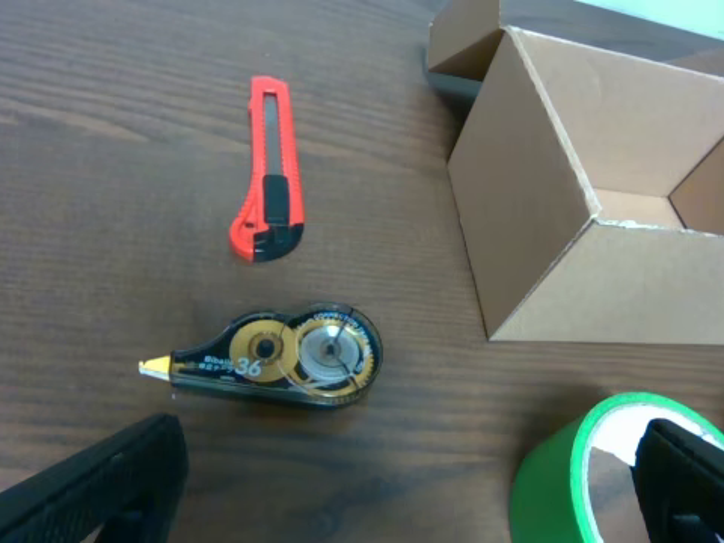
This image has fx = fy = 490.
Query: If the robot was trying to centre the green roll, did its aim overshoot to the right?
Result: No.
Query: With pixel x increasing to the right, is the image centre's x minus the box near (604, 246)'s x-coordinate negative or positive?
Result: Negative.
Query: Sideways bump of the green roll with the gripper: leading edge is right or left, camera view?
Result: Right.
